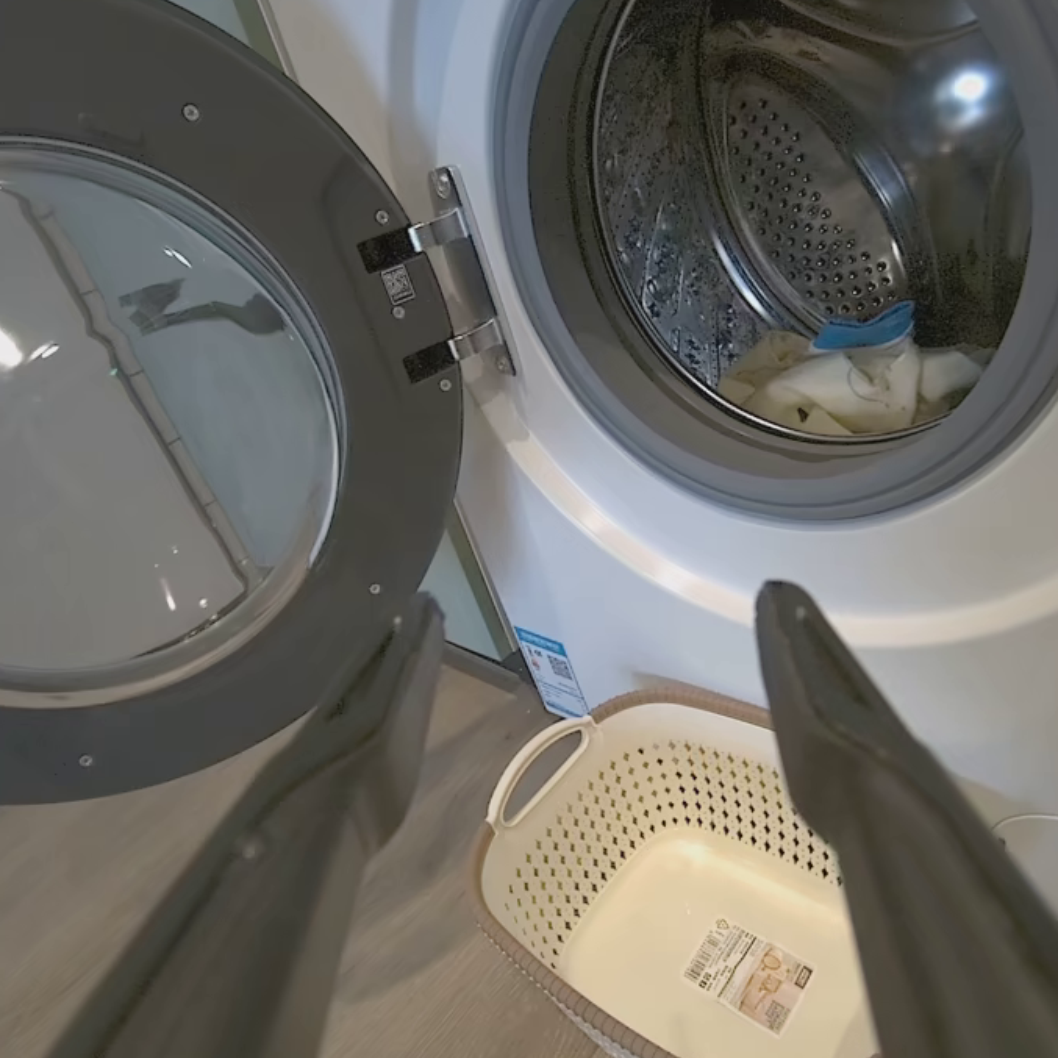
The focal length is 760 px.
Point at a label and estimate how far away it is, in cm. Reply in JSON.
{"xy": [747, 972], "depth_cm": 53.7}
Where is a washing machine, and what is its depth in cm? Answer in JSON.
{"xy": [94, 308], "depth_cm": 40.1}
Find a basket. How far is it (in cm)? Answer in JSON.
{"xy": [657, 875], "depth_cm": 62.1}
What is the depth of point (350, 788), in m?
0.08
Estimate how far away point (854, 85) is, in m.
0.61
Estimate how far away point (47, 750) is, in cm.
43.7
